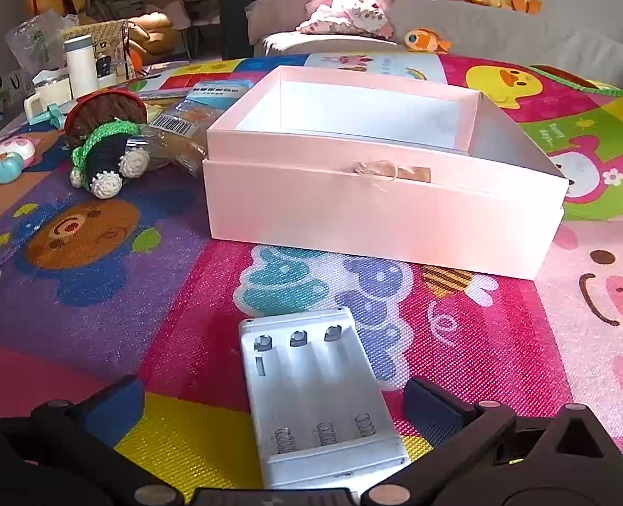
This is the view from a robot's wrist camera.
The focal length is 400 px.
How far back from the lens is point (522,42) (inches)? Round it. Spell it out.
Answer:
Forty inches
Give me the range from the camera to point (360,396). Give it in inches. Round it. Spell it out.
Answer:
Five inches
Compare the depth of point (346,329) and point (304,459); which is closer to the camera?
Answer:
Point (304,459)
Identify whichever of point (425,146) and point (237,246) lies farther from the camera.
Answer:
Point (425,146)
